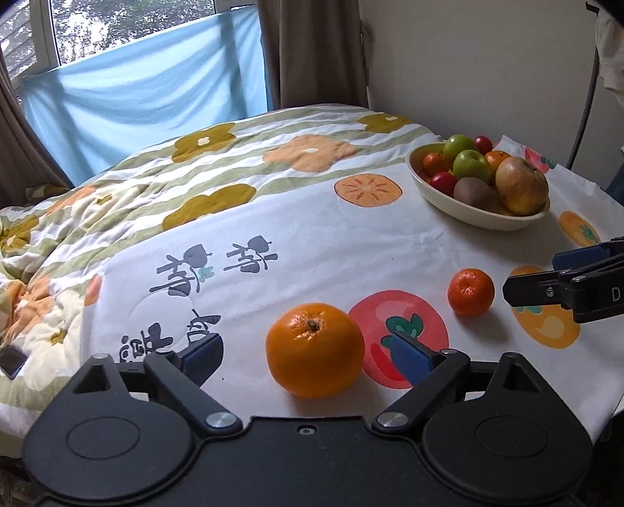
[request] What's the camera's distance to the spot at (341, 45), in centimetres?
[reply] ~117.4 cm.
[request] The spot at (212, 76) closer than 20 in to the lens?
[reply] Nope.
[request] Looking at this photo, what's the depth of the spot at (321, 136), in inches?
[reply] ~37.0 in.
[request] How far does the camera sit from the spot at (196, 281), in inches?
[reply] ~10.3 in.
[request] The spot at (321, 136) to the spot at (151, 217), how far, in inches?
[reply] ~24.5 in.
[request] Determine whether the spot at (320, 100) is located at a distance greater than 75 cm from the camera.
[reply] Yep.
